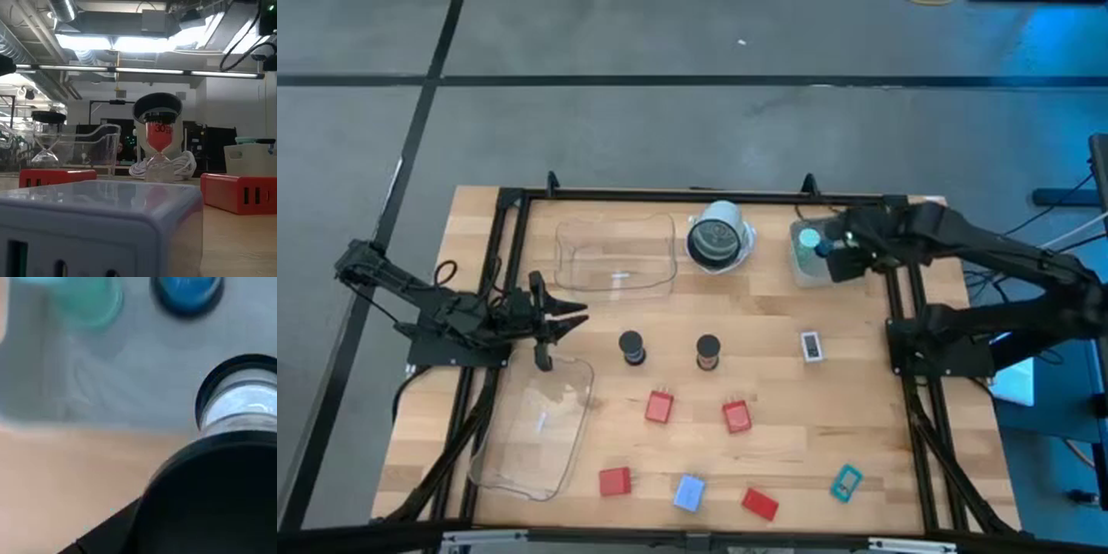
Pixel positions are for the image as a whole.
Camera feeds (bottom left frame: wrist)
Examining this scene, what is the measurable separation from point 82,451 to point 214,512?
194 millimetres

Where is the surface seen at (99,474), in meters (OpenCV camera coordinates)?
(-0.024, 0.039, 0.260)

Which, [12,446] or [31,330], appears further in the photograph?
[12,446]

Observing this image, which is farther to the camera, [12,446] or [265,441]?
[12,446]

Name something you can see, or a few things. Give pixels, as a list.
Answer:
- small sand timer (252, 409)

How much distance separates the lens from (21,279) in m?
0.224

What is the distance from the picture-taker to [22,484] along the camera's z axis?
0.866 feet

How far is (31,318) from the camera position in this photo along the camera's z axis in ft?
0.796

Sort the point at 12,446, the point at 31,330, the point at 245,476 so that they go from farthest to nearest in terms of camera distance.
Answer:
the point at 12,446 > the point at 31,330 > the point at 245,476

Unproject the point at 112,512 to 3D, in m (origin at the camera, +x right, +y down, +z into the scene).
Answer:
(-0.016, 0.063, 0.259)

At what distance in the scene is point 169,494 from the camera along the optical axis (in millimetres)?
75

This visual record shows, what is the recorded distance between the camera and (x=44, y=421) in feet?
0.646

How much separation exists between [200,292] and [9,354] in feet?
0.353

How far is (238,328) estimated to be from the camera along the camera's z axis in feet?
0.832

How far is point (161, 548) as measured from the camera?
77 mm

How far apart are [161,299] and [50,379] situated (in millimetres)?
86

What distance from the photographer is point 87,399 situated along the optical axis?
0.856ft

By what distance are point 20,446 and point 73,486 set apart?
0.137ft
